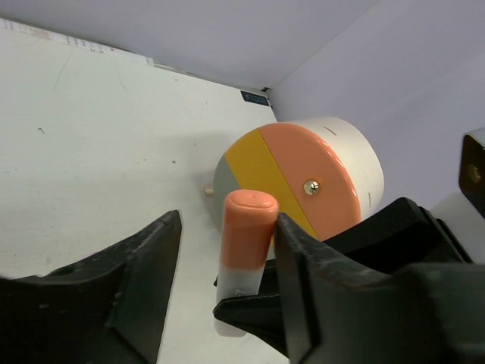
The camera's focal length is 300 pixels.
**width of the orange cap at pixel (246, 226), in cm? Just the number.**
2.3

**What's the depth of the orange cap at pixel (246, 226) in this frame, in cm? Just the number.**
13.6

